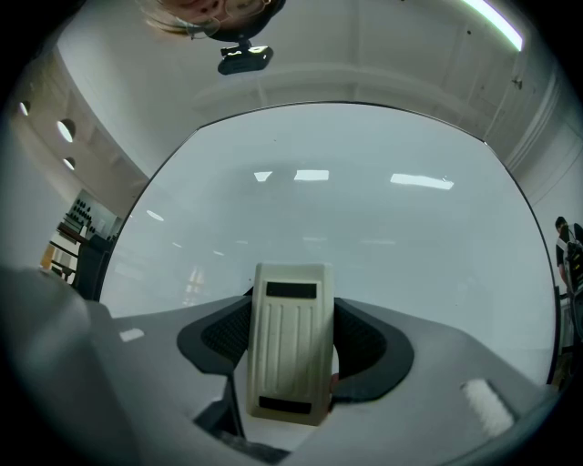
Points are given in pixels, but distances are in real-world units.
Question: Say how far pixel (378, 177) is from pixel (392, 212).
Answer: About 2.2 inches.

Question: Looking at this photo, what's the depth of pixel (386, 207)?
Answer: 5.5 inches, roughly.

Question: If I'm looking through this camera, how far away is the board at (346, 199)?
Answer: Roughly 6.0 inches from the viewpoint.

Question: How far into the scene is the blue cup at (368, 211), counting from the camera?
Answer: I can't see the blue cup here.

